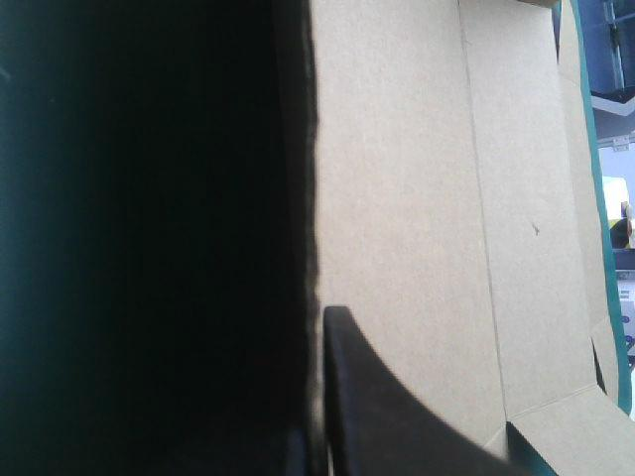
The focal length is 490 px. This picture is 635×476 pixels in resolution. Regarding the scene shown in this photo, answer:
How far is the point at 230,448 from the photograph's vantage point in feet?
0.211

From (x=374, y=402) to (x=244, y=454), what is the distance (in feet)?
0.074

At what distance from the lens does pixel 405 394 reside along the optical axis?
7.9 cm

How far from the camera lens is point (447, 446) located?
2.49 inches

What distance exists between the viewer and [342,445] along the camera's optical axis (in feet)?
0.212

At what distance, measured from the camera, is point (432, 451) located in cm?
6.2

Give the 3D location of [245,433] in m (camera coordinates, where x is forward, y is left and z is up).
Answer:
(0.068, 0.009, -0.030)

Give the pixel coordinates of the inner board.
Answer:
(418,197)

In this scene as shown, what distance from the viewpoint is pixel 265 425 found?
7.1 centimetres

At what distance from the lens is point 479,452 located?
0.203 feet

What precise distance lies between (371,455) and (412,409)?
0.015 metres

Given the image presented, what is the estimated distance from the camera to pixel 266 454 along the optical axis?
62 millimetres

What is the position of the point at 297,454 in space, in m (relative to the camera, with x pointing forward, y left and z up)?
(0.062, 0.002, -0.031)
